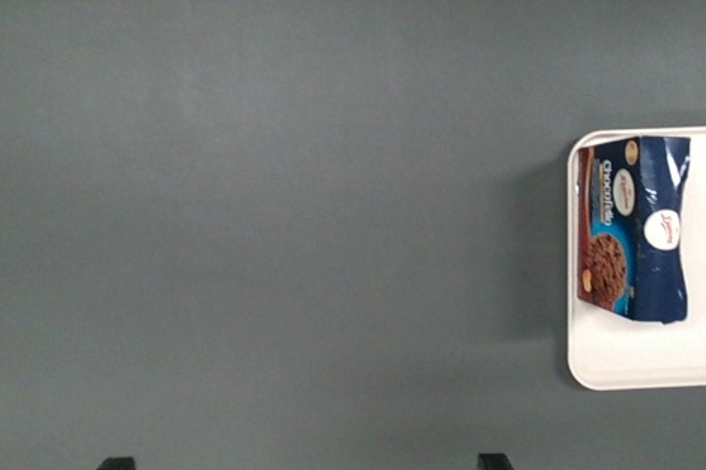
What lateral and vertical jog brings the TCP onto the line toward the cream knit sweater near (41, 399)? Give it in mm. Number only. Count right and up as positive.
not visible
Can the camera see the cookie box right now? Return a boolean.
true
